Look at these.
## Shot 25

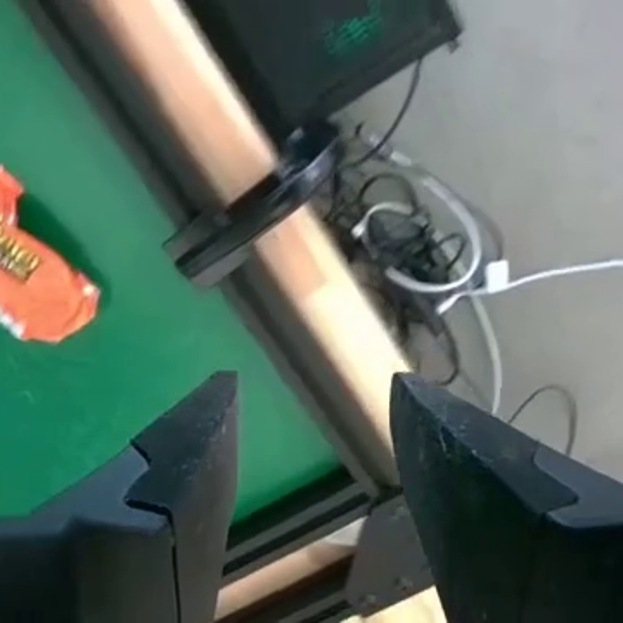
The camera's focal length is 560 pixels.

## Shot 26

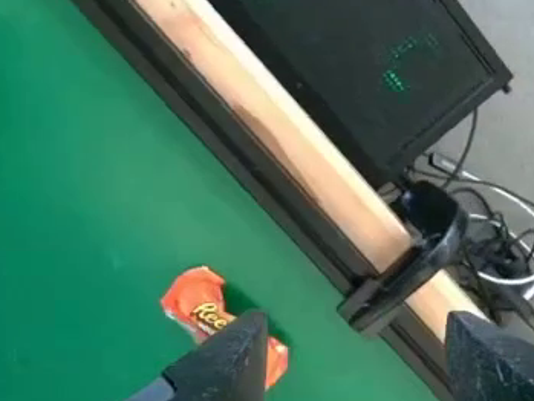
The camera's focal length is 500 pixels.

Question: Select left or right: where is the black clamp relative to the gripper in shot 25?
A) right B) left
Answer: B)

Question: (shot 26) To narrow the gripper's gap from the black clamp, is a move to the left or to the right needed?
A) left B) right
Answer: B)

